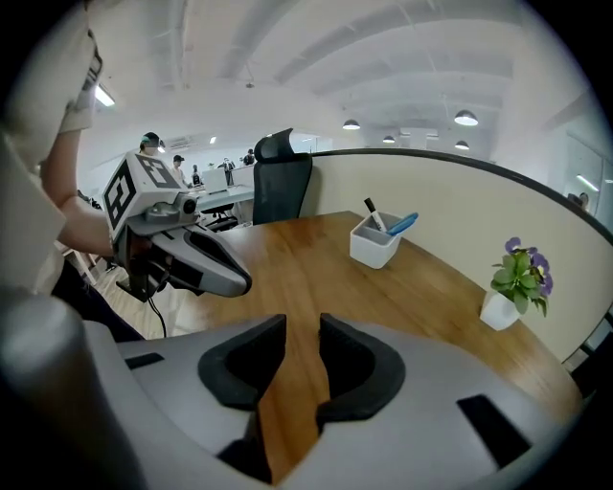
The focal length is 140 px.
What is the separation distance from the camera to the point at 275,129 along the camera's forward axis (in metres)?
3.909

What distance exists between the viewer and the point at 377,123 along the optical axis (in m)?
3.941

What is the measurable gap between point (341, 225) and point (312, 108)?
214.17 inches

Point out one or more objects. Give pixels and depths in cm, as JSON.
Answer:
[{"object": "black chair", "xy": [283, 181], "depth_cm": 77.9}]

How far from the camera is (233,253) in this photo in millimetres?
169

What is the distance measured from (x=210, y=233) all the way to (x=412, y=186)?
22.47 inches

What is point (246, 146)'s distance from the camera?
460.8 cm

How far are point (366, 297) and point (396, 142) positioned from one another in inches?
240.49

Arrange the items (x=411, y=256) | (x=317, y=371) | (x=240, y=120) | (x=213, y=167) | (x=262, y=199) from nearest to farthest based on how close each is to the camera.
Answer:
(x=317, y=371), (x=411, y=256), (x=262, y=199), (x=213, y=167), (x=240, y=120)

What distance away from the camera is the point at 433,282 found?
0.235 metres

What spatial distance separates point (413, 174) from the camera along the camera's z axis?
389 millimetres

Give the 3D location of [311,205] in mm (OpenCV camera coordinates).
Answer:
(43, -225, 859)

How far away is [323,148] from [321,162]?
520.3cm

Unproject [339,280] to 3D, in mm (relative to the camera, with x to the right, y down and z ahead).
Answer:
(67, 75, 269)

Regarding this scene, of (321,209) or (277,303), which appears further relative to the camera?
(321,209)

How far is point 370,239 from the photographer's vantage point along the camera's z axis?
33.1 centimetres

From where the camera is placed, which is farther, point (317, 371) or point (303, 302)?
point (303, 302)

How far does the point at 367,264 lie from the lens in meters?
0.302
